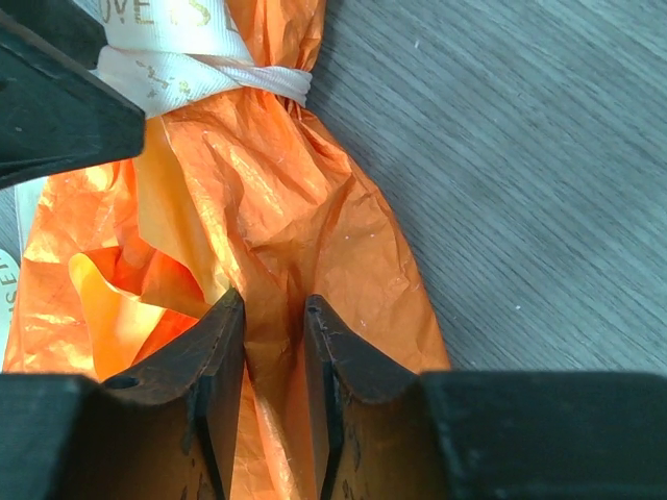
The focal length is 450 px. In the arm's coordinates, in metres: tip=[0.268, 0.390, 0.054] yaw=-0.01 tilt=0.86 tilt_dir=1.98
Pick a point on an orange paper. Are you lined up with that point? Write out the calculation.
Orange paper: at (245, 208)
Going straight down, the gripper lands at: (316, 283)
Gap right in the image ≈ -0.002 m
Gap up in the image ≈ 0.031 m
Image right, in the arm's axes = (cos(yaw), sin(yaw)) = (cos(-0.01), sin(-0.01)) = (1.000, -0.010)
Image up, in the arm's axes = (-sin(yaw), cos(yaw)) = (0.010, 1.000)
Move = gap right × image right + gap up × image up = -0.002 × (1.000, -0.010) + 0.031 × (0.010, 1.000) = (-0.002, 0.031) m
Goal = tip + move = (0.268, 0.390) + (-0.002, 0.031) = (0.266, 0.421) m
Length of the move = √((-0.002)² + 0.031²) = 0.031 m
Lined up (within 0.02 m)? 0.031 ≥ 0.02, so no
